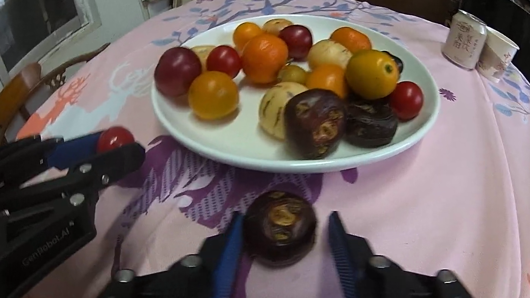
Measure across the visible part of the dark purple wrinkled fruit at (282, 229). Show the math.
Physical size ≈ 3.6 cm
Opposite edges: (245, 224), (315, 234)
Apparent size = √((315 - 245)² + (234 - 224)²) = 71 px
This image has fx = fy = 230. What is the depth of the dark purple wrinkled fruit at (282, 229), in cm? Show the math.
Depth = focal length · physical size / apparent size = 230 · 3.6 / 71 = 11.7 cm
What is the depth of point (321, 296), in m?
0.107
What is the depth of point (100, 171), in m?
0.089
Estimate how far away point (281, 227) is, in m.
0.109
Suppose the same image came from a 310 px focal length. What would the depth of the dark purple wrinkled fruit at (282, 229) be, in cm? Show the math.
Depth = focal length · physical size / apparent size = 310 · 3.6 / 71 = 15.7 cm
